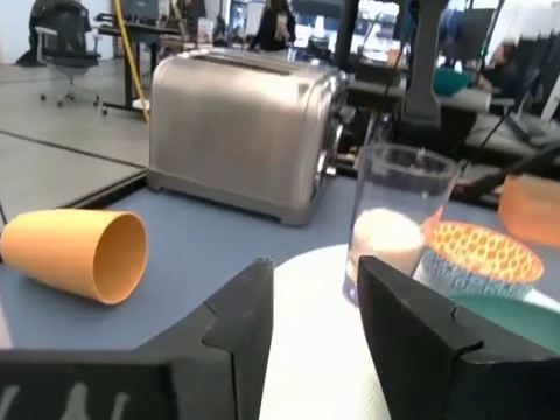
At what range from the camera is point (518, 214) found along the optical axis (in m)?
0.59

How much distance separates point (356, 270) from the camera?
0.37 meters

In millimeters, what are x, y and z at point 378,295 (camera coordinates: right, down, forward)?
(24, 21, 92)

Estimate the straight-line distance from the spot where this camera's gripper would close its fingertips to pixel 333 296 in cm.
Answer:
28.7

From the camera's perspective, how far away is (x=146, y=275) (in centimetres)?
38.1

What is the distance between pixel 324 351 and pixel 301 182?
0.24 meters

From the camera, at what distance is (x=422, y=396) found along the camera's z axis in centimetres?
7.1

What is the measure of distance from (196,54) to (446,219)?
0.47 m

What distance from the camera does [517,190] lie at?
605mm

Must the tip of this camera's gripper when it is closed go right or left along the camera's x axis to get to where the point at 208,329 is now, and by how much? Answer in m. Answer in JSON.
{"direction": "left", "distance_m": 0.023}

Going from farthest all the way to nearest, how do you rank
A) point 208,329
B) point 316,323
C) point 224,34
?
point 224,34 > point 316,323 > point 208,329

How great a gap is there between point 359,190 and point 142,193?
0.34 metres

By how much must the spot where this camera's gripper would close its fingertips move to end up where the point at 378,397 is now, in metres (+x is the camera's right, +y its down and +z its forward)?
(0.063, 0.121, 0.173)

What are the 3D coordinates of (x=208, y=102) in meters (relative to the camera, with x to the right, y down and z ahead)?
(-0.093, -0.140, 0.493)

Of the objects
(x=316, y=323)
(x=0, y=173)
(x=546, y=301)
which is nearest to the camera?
(x=316, y=323)

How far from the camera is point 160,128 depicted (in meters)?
0.52

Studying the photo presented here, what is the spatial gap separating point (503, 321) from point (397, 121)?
0.42 m

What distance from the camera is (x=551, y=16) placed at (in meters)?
3.69

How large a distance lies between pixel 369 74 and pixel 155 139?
0.81 m

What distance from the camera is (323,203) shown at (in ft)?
2.02

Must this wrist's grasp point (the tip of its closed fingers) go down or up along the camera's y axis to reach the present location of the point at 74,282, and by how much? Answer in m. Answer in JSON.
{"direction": "down", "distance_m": 0.041}

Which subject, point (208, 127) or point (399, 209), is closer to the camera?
point (399, 209)

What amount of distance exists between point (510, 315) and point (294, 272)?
0.706 feet

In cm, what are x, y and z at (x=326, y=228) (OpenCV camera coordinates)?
(6.5, 2.5, 53.4)

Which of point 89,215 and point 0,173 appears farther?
point 0,173

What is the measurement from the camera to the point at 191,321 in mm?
68

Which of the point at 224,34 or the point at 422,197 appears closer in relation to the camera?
the point at 422,197
